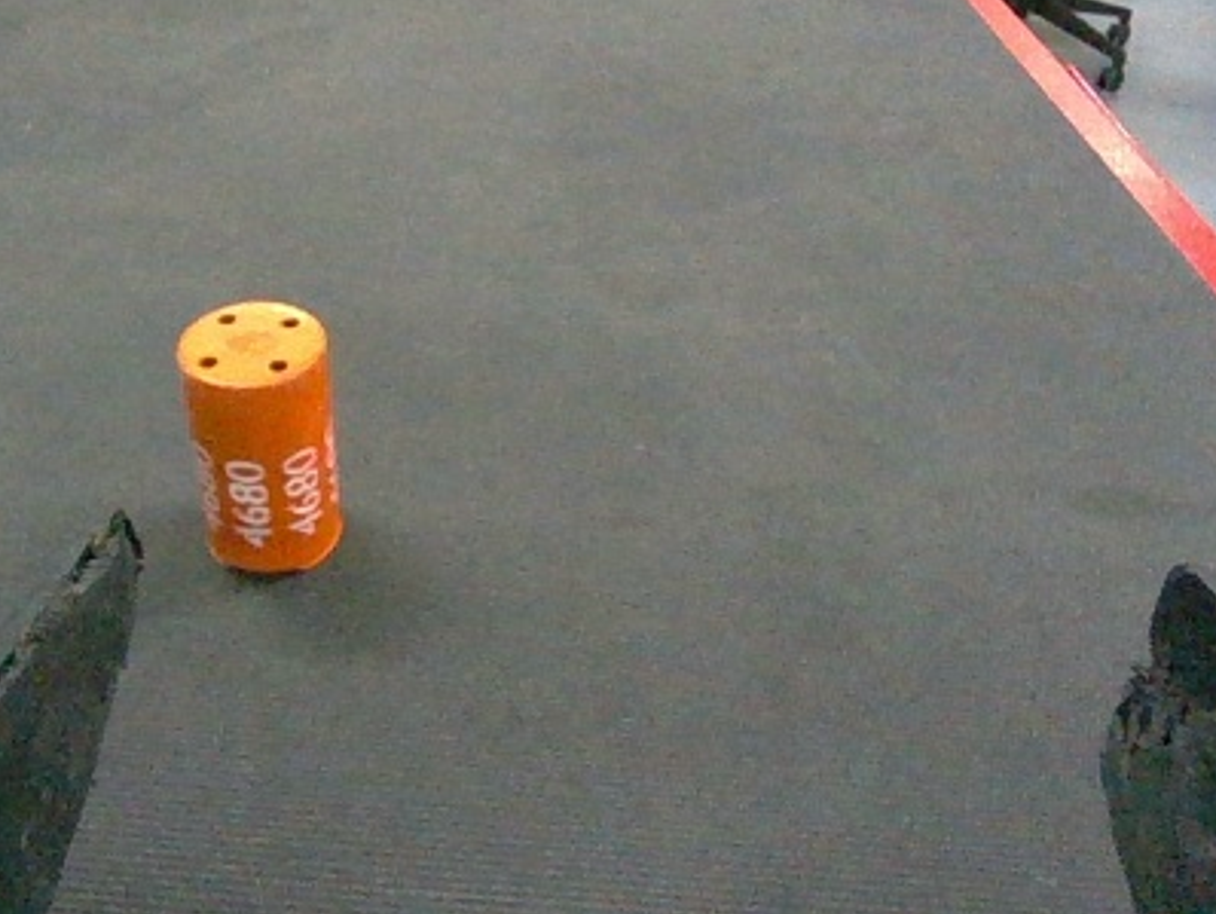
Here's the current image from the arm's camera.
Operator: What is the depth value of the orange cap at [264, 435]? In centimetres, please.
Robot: The depth is 36.5 centimetres.
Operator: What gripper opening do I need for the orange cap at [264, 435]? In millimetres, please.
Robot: I'd estimate 42 millimetres.
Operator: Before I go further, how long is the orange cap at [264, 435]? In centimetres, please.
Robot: It's about 8.7 centimetres long.
